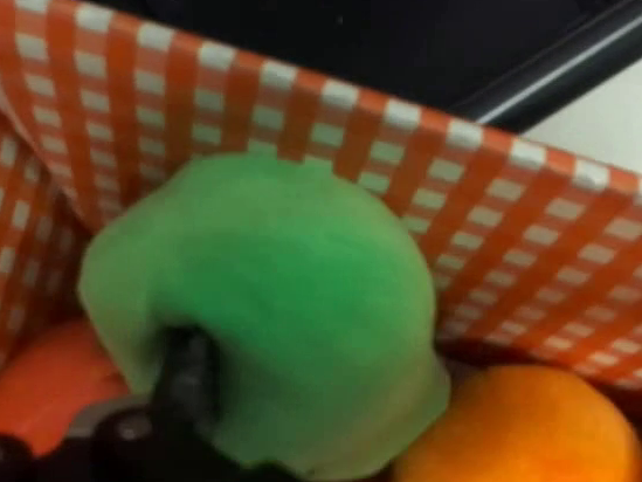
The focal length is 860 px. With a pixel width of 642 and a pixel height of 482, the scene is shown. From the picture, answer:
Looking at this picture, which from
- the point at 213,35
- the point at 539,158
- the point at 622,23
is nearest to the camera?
the point at 539,158

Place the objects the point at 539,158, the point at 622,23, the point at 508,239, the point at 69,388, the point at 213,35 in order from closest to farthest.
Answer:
the point at 539,158
the point at 508,239
the point at 69,388
the point at 622,23
the point at 213,35

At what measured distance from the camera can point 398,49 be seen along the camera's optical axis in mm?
232

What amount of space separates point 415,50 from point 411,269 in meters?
0.10

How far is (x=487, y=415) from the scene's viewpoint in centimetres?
18.9

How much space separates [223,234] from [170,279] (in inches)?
0.47

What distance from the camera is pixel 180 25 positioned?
0.23 metres

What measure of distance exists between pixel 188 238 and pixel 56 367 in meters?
0.06

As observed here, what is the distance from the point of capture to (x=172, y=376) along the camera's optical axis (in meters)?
0.13

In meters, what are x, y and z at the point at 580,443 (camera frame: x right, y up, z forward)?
(0.054, -0.043, 0.184)

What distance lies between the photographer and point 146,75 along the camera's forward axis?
0.14 metres

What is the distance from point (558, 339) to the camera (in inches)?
7.41

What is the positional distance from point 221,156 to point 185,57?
0.96 inches

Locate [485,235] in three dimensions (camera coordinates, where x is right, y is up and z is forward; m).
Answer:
(0.029, 0.001, 0.156)

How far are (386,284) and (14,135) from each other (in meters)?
0.08

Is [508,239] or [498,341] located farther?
[498,341]

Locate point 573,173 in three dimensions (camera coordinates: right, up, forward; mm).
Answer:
(39, 10, 134)

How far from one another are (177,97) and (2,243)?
0.06m

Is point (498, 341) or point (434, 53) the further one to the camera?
point (434, 53)

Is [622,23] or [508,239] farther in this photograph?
[622,23]

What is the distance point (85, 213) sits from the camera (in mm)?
192

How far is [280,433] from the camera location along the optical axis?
15.4cm

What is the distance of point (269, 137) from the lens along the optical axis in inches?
5.70
